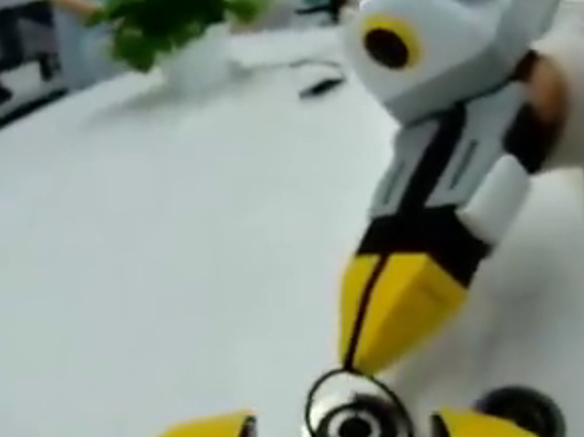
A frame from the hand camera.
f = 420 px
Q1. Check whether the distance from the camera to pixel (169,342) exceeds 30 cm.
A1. No.

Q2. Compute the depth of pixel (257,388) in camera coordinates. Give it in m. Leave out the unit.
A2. 0.192

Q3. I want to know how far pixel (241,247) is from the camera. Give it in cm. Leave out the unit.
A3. 30.0

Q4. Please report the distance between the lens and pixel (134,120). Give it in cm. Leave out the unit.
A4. 68.9

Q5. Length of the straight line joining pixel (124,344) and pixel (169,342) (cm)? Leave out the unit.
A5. 3.0

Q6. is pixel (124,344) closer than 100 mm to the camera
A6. No.

